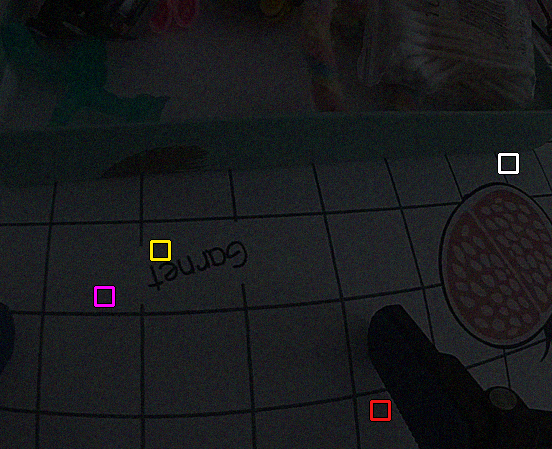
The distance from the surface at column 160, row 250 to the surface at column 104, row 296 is 21 millimeters.
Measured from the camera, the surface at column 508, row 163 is 161 millimeters away.
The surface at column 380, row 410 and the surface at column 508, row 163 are 115 millimeters apart.
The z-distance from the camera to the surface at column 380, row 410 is 109 millimeters.
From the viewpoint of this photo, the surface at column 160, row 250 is 118 millimeters away.
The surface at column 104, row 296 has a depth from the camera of 108 millimeters.
